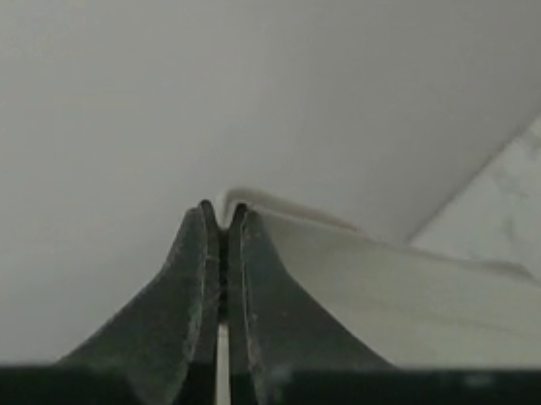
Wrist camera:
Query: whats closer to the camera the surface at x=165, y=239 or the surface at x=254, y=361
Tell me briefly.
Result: The surface at x=254, y=361.
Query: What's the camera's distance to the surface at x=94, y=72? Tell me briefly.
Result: Roughly 0.471 m from the viewpoint.
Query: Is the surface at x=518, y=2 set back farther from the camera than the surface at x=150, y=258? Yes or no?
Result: No.
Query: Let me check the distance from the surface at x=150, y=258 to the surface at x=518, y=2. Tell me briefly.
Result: Straight line: 0.346 m.
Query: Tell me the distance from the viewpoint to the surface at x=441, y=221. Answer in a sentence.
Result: I'd say 0.673 m.
